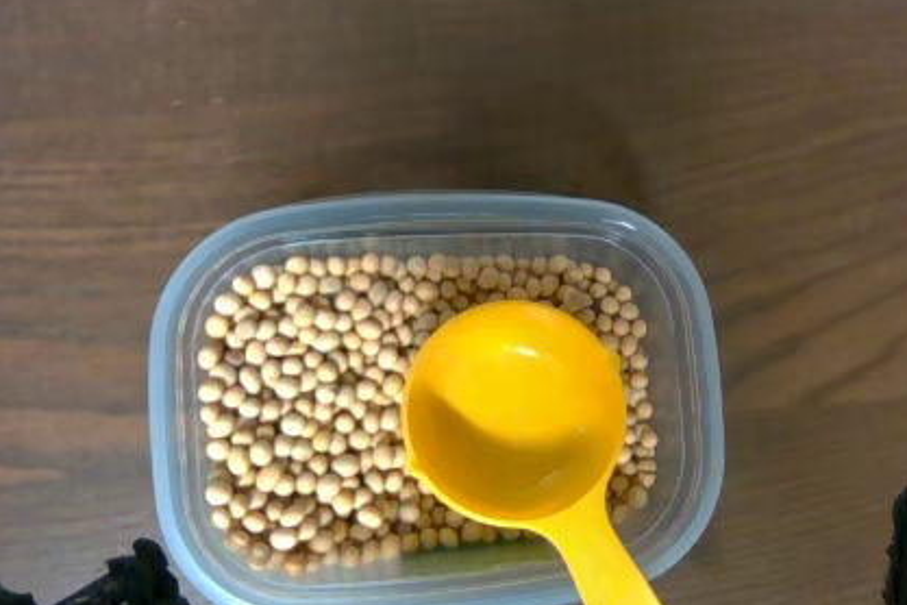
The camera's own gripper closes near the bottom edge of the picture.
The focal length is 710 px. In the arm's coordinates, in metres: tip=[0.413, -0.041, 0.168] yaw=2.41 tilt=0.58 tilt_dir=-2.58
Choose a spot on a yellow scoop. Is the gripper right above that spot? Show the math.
Yellow scoop: at (516, 410)
Going straight down, the gripper lands at: (446, 514)
Offset right in the picture: about 0.021 m
Offset up in the picture: about 0.029 m
Picture right, in the arm's axes = (cos(yaw), sin(yaw)) = (cos(2.41), sin(2.41)) = (-0.744, 0.668)
Picture up, in the arm's axes = (-sin(yaw), cos(yaw)) = (-0.668, -0.744)
Move = offset right * picture right + offset up * picture up = 0.021 * (-0.744, 0.668) + 0.029 * (-0.668, -0.744) = (-0.035, -0.008) m
New position = tip + move = (0.413, -0.041) + (-0.035, -0.008) = (0.378, -0.049) m
Distance to move = sqrt((-0.035)^2 + (-0.008)^2) = 0.036 m
Lined up (within 0.02 m)? 0.036 >= 0.02, so no
